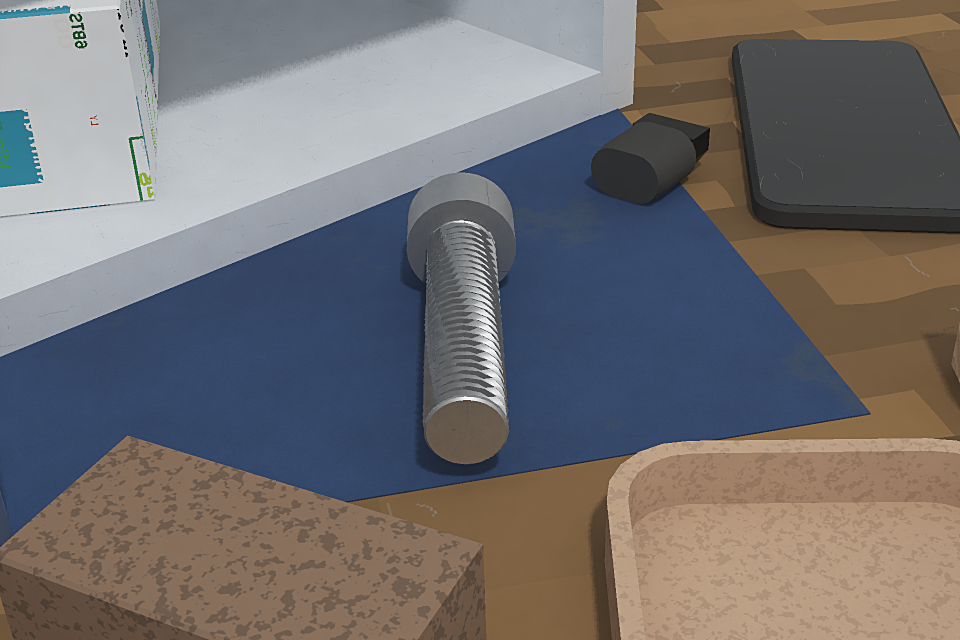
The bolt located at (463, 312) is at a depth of 31.4cm.
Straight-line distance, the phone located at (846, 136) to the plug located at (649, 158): 7.9cm.
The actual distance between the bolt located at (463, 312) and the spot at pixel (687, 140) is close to 13.9cm.
